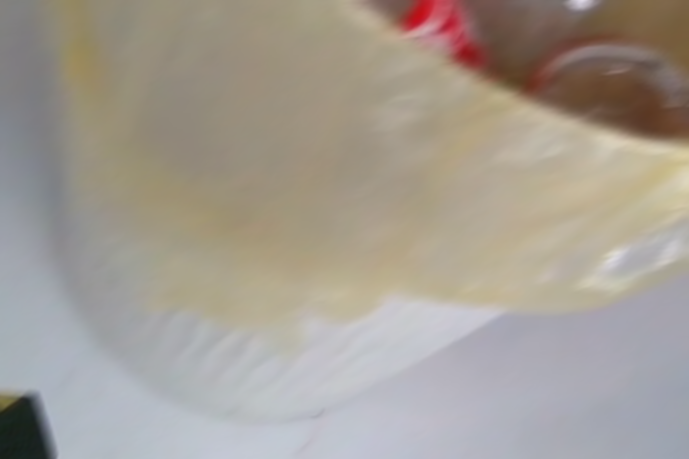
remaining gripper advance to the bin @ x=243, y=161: 0.093 m
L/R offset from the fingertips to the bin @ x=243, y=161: 0.045 m to the left
